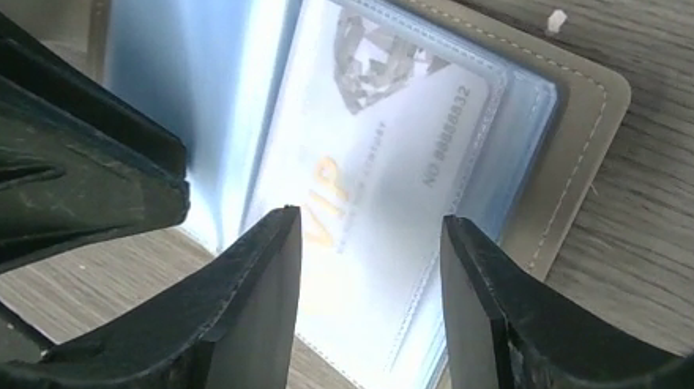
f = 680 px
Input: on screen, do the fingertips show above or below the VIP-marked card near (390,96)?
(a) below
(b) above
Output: a
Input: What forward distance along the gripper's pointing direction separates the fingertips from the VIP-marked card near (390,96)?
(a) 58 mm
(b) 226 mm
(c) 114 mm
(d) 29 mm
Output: d
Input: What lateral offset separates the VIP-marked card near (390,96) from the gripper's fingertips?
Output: Right 6 mm.
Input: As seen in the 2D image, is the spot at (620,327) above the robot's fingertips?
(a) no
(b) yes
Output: a
